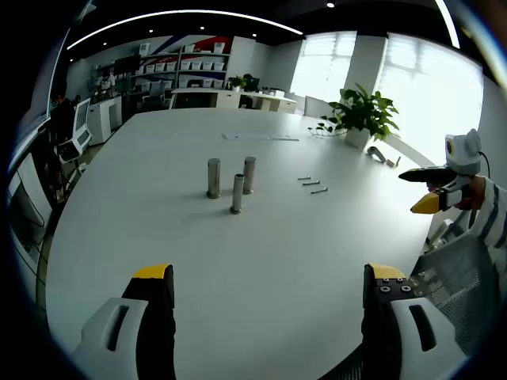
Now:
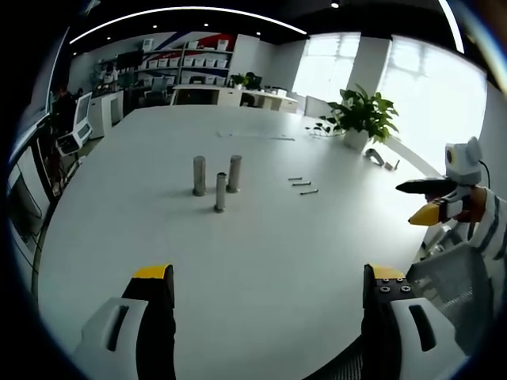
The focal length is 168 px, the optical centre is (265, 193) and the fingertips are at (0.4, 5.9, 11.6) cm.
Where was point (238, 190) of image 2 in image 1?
[252, 191]
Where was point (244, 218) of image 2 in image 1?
[258, 218]
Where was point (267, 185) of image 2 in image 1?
[278, 185]
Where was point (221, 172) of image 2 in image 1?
[238, 174]
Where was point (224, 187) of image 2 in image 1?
[241, 189]
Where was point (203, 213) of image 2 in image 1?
[218, 215]
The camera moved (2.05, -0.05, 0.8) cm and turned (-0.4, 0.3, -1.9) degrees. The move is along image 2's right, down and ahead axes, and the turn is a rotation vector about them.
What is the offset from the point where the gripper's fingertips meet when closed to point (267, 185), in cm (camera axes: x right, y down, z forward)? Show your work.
Match in image 1: (278, 185)
Lens distortion: small
Corrected for the turn = (278, 185) rotated by (0.4, -0.3, 1.9) degrees = (277, 184)
Shift in x = 277 − 267 = 10 px
Pixels from centre = 277 − 265 = 12 px
Depth = (focal length × move right − pixels from centre × move ahead) ÷ shift = (168 × 2.05 − 12 × 0.8) ÷ 10 = (344.4 − 9.6) ÷ 10 = 334.8 ÷ 10 = 33.5 cm
Right of the camera = (x − centre x) × depth ÷ focal length = (267 − 265) × 33.5 ÷ 168 = 0.4 cm
Down from the camera = (y − centre y) × depth ÷ focal length = (185 − 193) × 33.5 ÷ 168 = -1.6 cm
Offset = (right, down, depth) − fingertips = (0.4, -1.6, 33.5) − (0.4, 5.9, 11.6) = (0.0, -7.5, 21.9) cm
Would the fingertips close on that exact spot? no
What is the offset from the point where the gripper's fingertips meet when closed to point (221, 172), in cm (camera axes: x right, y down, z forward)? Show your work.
Match in image 1: (238, 174)
Lens distortion: small
Corrected for the turn = (238, 174) rotated by (0.4, -0.3, 1.9) degrees = (238, 172)
Shift in x = 238 − 221 = 17 px
Pixels from centre = 238 − 265 = -27 px
Depth = (focal length × move right − pixels from centre × move ahead) ÷ shift = (168 × 2.05 − (-27) × 0.8) ÷ 17 = (344.4 − (-21.6)) ÷ 17 = 366 ÷ 17 = 21.5 cm
Right of the camera ≈ -5.8 cm
Down from the camera ≈ -2.7 cm
Offset = (right, down, depth) − fingertips = (-5.8, -2.7, 21.5) − (0.4, 5.9, 11.6) = (-6.2, -8.6, 9.9) cm
Would the fingertips close on that exact spot? no
